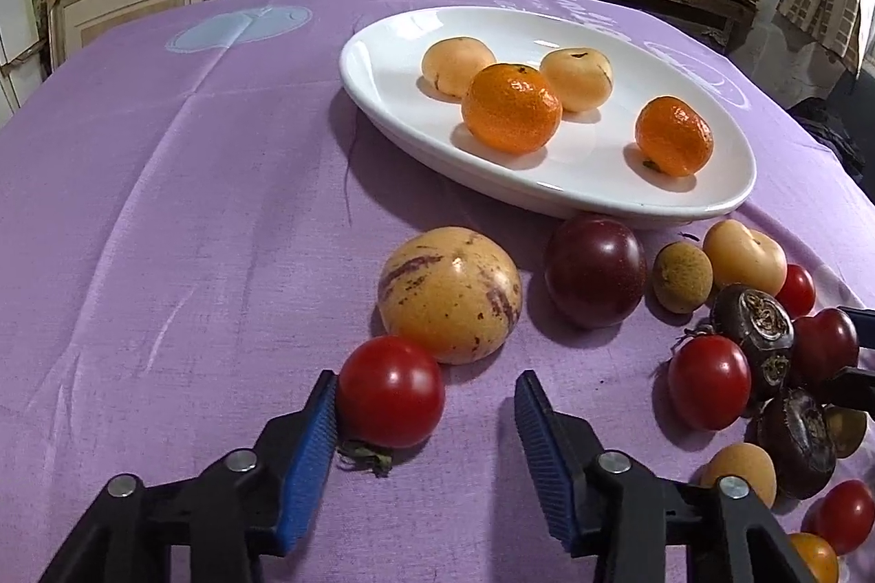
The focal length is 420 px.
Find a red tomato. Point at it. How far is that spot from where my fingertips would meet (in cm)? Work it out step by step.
Where the fingertips would meet: pixel (429, 383), depth ≈ 13.1 cm
Red tomato: pixel (389, 391), depth ≈ 10.4 cm
Ahead = object depth - fingertip depth = 10.4 - 13.1 = -2.7 cm
Right of the fingertips ≈ -1.0 cm
Down from the fingertips ≈ -0.5 cm
Straight-line distance = √(ahead² + right² + down²) = √((-2.7)² + (-1.0)² + (-0.5)²) = 2.9 cm
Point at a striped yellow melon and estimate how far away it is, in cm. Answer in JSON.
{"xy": [449, 294], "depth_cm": 12.0}
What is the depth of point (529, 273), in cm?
16.8
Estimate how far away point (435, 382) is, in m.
0.111
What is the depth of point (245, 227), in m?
0.173
